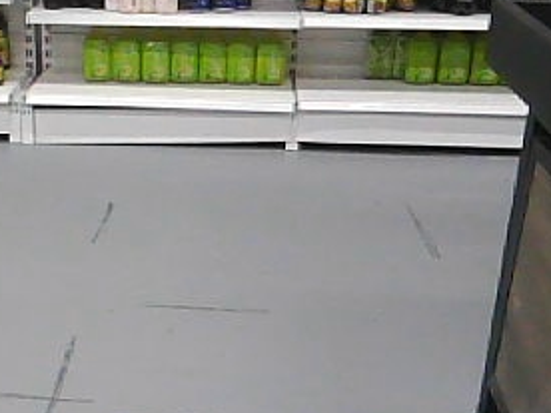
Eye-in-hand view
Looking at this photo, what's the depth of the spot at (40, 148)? 315.7 cm
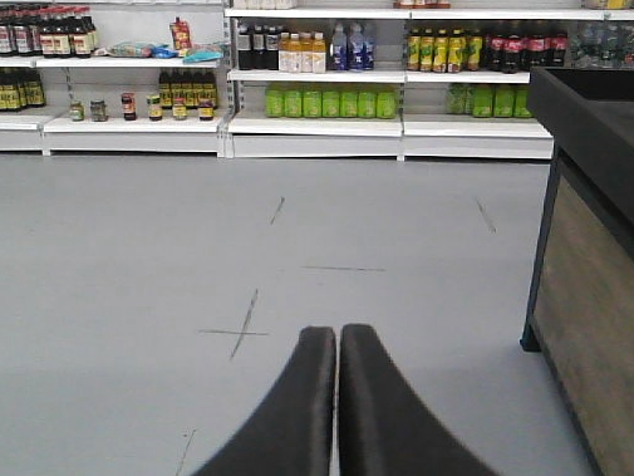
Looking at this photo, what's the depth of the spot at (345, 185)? 280.8 cm
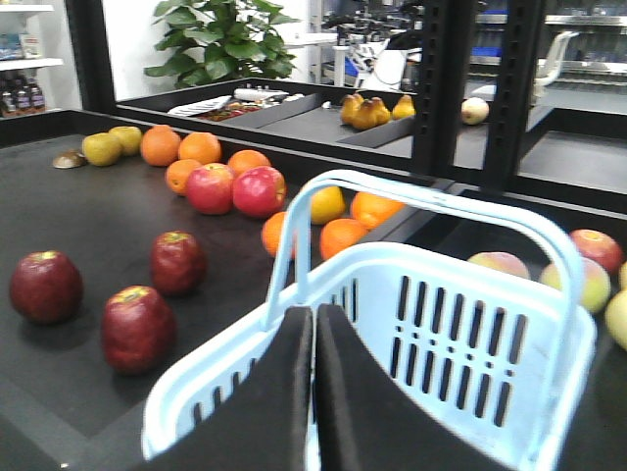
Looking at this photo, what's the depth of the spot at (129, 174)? 111.1 cm
